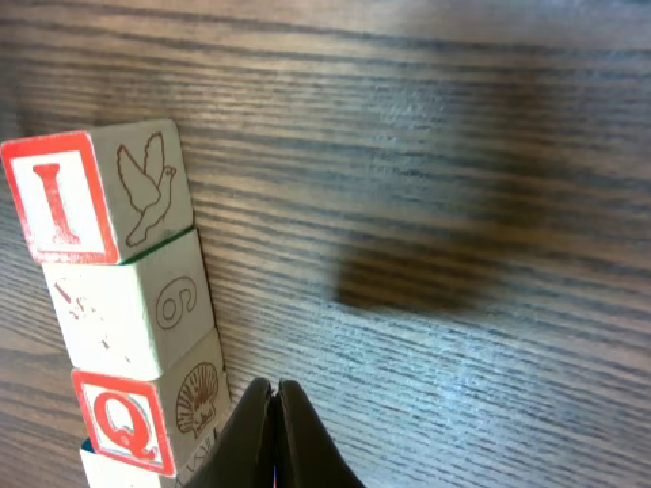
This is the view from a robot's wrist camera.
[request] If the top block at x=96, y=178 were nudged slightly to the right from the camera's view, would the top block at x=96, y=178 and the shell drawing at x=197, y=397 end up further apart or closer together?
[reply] Closer together.
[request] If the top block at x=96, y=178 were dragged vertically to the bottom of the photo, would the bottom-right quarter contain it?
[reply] No.
